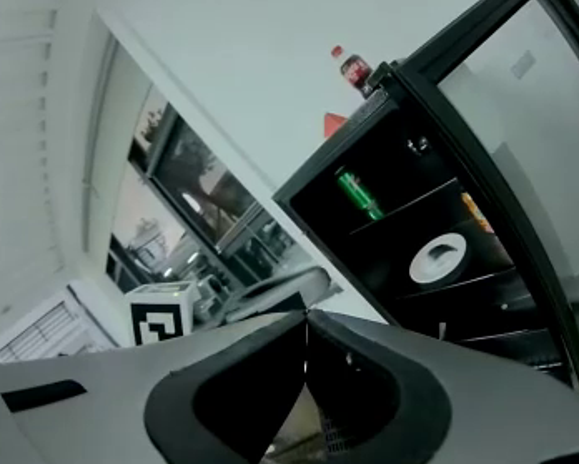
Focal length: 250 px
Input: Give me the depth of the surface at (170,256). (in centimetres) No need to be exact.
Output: 232
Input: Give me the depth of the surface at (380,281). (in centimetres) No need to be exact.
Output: 55
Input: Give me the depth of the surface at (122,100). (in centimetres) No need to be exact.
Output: 141
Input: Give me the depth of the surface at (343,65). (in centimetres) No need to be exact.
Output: 47
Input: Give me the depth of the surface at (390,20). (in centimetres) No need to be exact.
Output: 42
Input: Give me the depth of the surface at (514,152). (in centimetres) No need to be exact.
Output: 27
